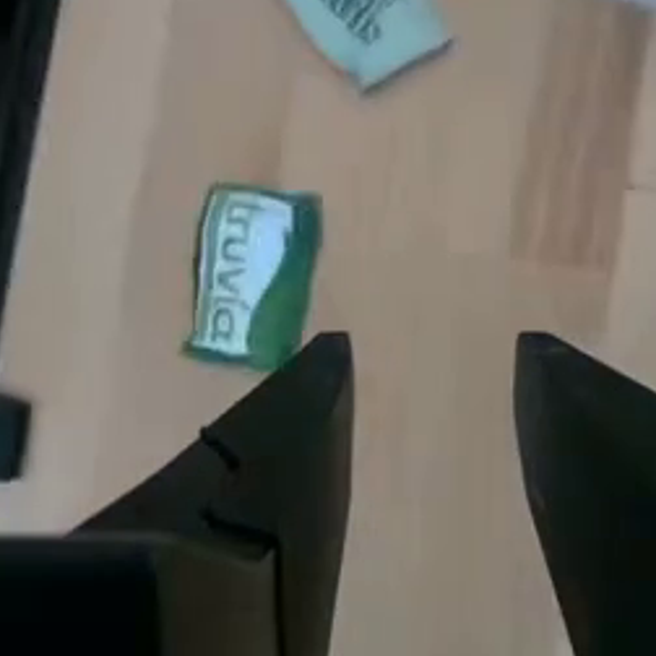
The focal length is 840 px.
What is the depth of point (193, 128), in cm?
24.9
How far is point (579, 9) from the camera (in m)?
0.210
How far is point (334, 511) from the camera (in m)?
0.085
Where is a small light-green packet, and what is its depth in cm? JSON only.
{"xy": [363, 6], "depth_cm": 23.1}
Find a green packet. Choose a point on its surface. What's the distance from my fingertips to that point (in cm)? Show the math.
Where the fingertips would meet: pixel (430, 366), depth ≈ 10.9 cm
Green packet: pixel (259, 225), depth ≈ 23.3 cm
Forward = object depth − fingertip depth = 23.3 − 10.9 = 12.4 cm
Right of the fingertips ≈ -3.5 cm
Down from the fingertips ≈ -1.8 cm
Distance = √(forward² + right² + down²) = √(12.4² + (-3.5)² + (-1.8)²) = 13.0 cm
